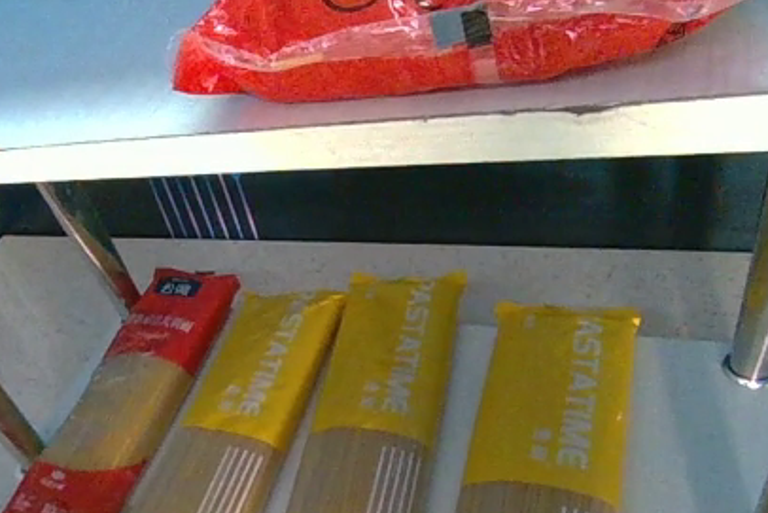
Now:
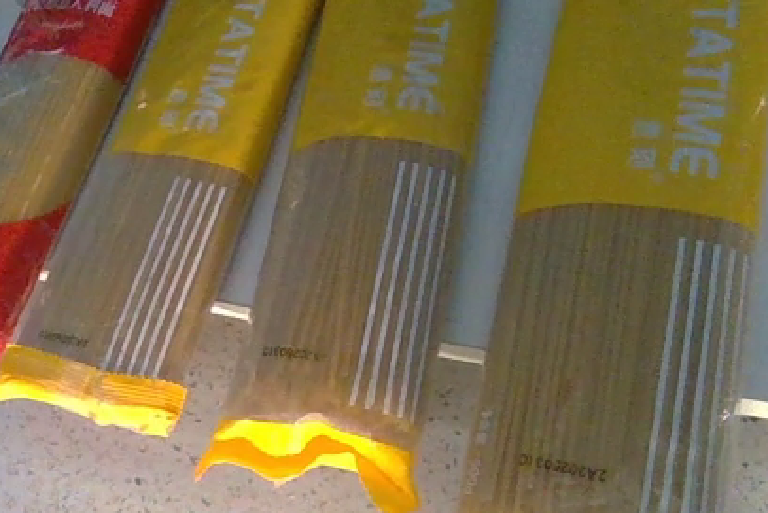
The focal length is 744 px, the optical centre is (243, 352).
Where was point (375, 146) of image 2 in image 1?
[367, 434]
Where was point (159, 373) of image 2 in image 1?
out of view
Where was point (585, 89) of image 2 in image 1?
[504, 406]
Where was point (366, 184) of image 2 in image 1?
[359, 459]
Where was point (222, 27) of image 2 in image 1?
[265, 346]
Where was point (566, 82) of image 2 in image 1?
[493, 400]
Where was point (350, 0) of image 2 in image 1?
[353, 336]
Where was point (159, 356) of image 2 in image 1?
out of view
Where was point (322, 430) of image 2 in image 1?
out of view
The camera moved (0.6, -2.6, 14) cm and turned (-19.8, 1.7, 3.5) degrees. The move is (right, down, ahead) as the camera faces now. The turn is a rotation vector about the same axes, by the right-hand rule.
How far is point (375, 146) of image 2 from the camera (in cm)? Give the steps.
Match in image 1: (367, 434)
Lens distortion: small
With the camera's turn undone = (367, 434) rotated by (19.8, -1.7, -3.5) degrees = (344, 166)
Parallax in x = 344 − 375 = -31 px
Pixels from centre = 344 − 243 = 101 px
Depth = (focal length × move right − pixels from centre × move ahead) ÷ parallax = (744 × 0.6 − 101 × 14) ÷ (-31) = (446.4 − 1414) ÷ (-31) = -967.6 ÷ (-31) = 31.2 cm
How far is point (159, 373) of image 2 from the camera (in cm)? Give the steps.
Match in image 1: out of view, so can't triangulate
Estimated depth ≈ 30.7 cm
